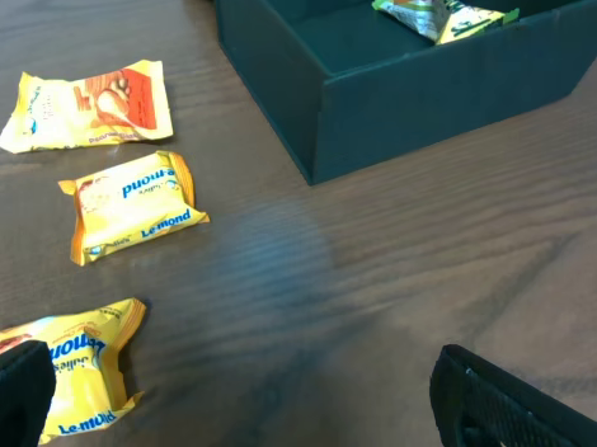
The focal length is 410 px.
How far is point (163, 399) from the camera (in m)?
0.194
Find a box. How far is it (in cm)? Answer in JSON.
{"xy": [365, 92], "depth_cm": 21.1}
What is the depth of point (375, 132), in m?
0.240
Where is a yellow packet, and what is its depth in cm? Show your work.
Pixel: (429, 9)
Endpoints: (394, 17), (516, 17)
Span in the image = 516 - 394 = 122 px
Actual span ≈ 9.4 cm
Distance from the camera = focal length · actual span / span in the image = 410 · 9.4 / 122 = 31.6 cm
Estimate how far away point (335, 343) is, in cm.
20.3
